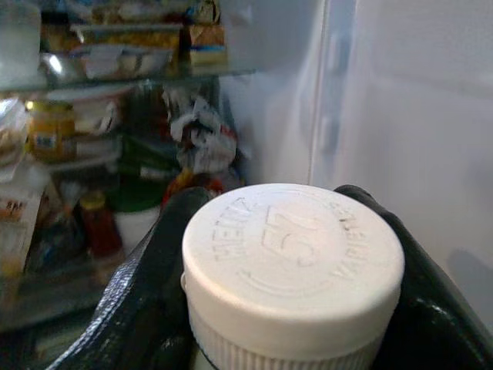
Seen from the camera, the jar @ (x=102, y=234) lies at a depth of 49.0 cm.
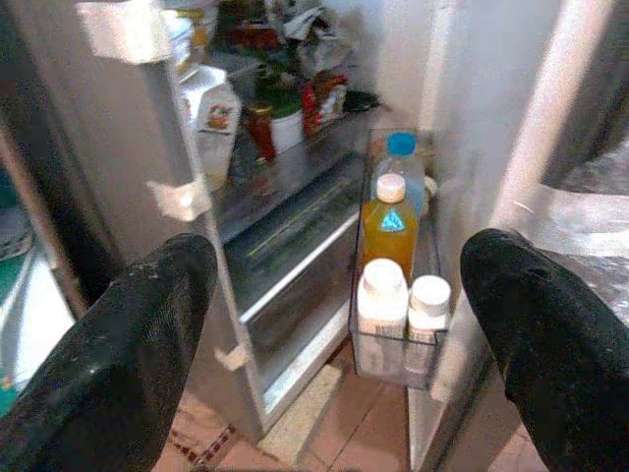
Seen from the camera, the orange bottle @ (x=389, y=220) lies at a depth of 42.8 cm.
